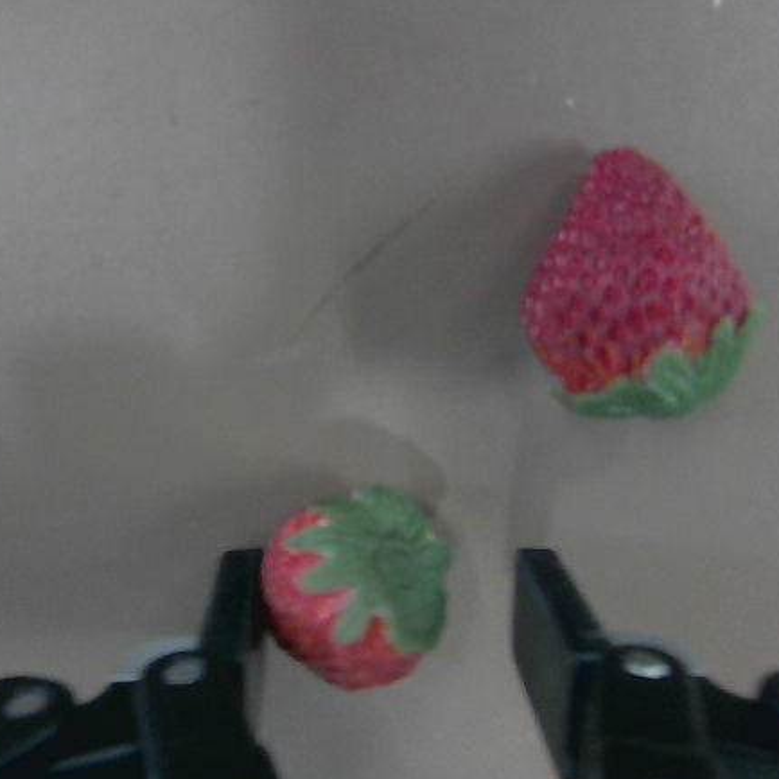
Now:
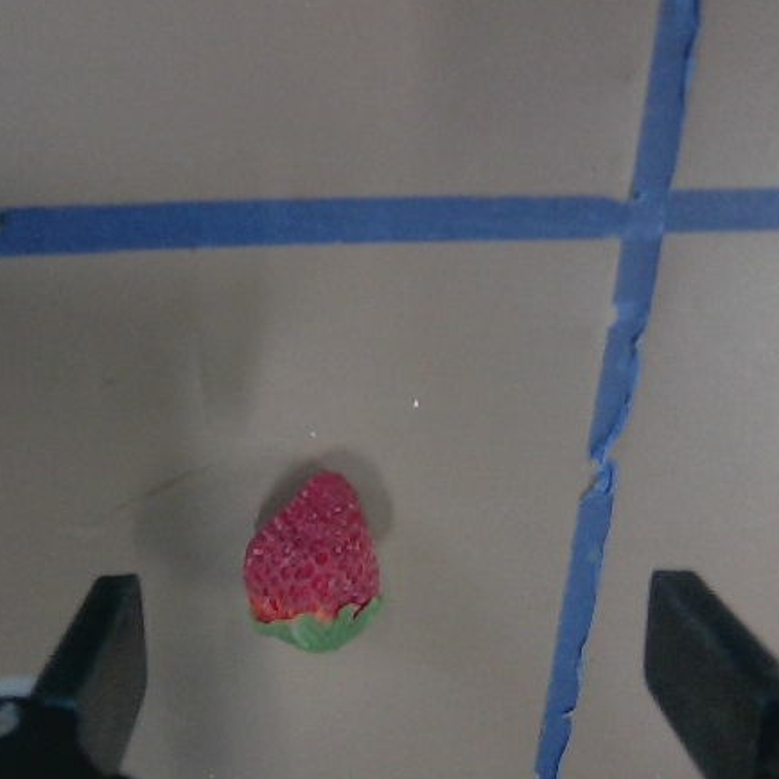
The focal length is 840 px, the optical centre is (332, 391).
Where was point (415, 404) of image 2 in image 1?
[717, 1]
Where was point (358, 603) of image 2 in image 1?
[734, 313]
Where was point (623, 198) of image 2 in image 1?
out of view
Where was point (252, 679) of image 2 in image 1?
[562, 505]
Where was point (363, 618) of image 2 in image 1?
[746, 335]
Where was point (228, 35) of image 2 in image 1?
out of view
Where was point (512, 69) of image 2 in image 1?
out of view
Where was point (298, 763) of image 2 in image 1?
[647, 604]
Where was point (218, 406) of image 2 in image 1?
[419, 93]
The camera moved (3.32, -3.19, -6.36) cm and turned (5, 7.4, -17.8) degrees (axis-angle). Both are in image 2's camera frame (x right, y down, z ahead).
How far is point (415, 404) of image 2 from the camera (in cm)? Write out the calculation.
Same point in image 1: (717, 1)
Lens distortion: small
Corrected for the turn = (717, 1) rotated by (-5, -7.4, 17.8) degrees = (665, 212)
Disparity in x = 665 - 415 = 250 px
Pixels from centre = 665 - 332 = 333 px
Depth = (focal length * move right - pixels from centre * move ahead) / disparity = (840 * 3.32 - 333 * (-6.36)) / 250 = (2788.8 - (-2117.88)) / 250 = 4906.68 / 250 = 19.6 cm
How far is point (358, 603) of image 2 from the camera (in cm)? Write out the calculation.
Same point in image 1: (734, 313)
Lens distortion: small
Corrected for the turn = (734, 313) rotated by (-5, -7.4, 17.8) degrees = (603, 492)
Disparity in x = 603 - 358 = 245 px
Pixels from centre = 603 - 332 = 271 px
Depth = (focal length * move right - pixels from centre * move ahead) / disparity = (840 * 3.32 - 271 * (-6.36)) / 245 = (2788.8 - (-1723.56)) / 245 = 4512.36 / 245 = 18.4 cm
